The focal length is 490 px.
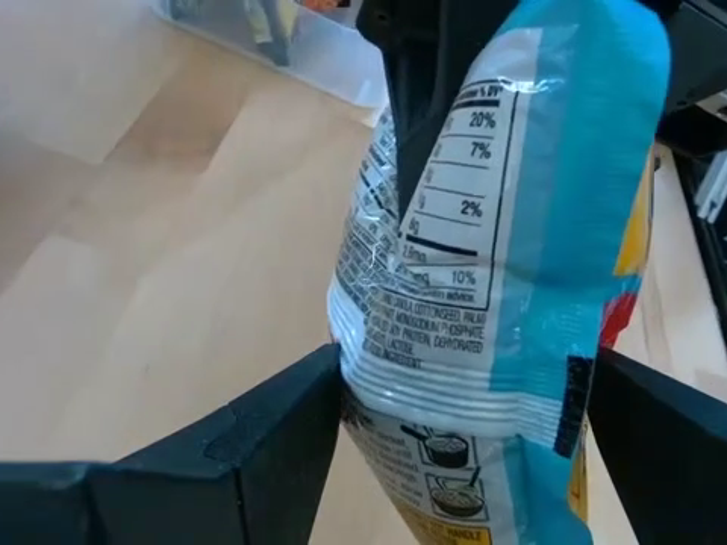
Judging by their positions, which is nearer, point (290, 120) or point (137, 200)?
point (137, 200)

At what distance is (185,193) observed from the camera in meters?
0.29

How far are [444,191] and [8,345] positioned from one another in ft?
0.72

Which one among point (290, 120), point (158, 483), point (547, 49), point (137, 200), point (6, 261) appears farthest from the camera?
point (290, 120)

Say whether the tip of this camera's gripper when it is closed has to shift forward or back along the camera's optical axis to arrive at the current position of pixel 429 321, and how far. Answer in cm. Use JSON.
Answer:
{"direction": "back", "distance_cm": 2.4}

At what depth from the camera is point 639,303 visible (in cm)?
37.3

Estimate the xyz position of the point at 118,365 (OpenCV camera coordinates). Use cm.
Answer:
(-10.8, 4.2, 23.1)

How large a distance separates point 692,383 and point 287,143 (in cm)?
34.6

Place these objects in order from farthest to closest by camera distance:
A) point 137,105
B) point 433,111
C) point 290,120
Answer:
point 290,120
point 137,105
point 433,111

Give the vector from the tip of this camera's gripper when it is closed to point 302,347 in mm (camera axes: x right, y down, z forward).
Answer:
(-54, 19, 156)

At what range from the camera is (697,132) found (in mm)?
159

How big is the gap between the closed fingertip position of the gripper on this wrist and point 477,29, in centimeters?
7.7

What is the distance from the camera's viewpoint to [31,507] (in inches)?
1.52

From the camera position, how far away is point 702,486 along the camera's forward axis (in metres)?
0.06

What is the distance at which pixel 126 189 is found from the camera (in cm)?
27.8

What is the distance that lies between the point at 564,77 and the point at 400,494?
78 millimetres

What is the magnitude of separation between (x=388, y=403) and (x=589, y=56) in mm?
64

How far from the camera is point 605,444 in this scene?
90mm

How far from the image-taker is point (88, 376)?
225mm

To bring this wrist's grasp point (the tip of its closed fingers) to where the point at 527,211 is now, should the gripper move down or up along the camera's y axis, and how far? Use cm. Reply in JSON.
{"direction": "up", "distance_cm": 3.0}

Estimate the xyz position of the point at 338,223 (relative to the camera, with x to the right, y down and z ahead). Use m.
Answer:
(-0.015, -0.031, 0.314)

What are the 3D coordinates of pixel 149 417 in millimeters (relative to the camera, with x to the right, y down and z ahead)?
(-93, 63, 224)

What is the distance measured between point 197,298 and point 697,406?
0.762ft

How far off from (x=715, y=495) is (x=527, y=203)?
4.8 cm

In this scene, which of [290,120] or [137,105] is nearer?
[137,105]

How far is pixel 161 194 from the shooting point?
283mm
